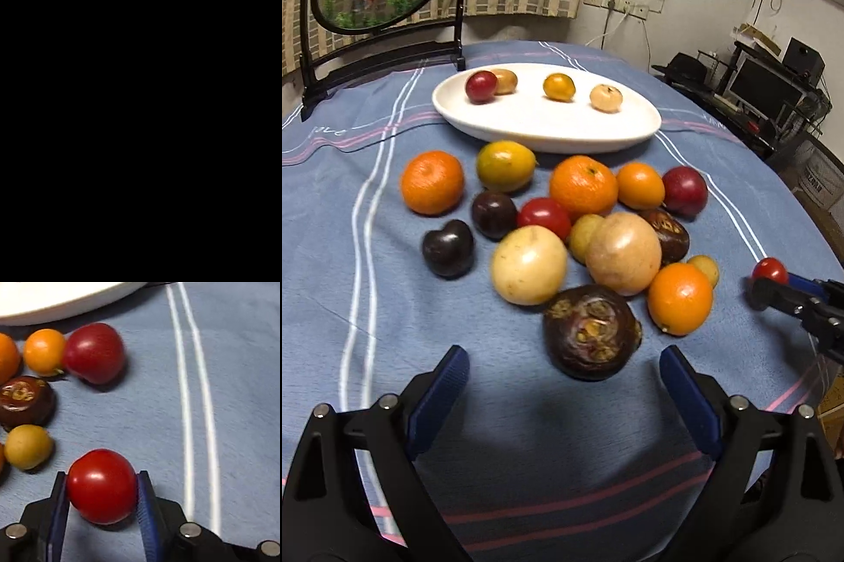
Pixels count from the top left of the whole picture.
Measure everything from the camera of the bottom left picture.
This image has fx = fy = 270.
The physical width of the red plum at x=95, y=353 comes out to 43 mm.
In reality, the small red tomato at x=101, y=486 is 29 mm wide.
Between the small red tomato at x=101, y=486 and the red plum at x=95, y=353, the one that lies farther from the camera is the red plum.
